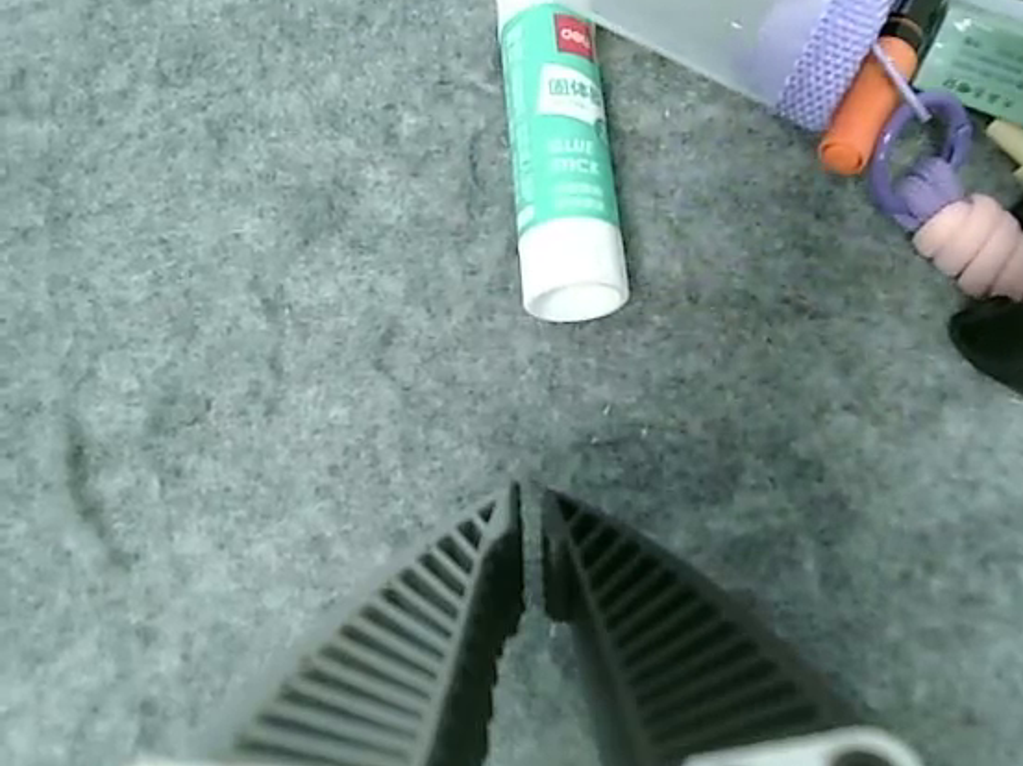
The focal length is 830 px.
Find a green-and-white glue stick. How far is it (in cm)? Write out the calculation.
Position in the image: (565, 193)
Edges: (549, 1), (578, 320)
Apparent size = √((578 - 549)² + (320 - 1)²) = 320 px
True size ≈ 6.4 cm
Depth = focal length × true size / apparent size = 830 × 6.4 / 320 = 16.6 cm
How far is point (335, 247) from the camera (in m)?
0.171
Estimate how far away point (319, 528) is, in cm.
15.6
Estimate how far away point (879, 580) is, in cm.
15.2
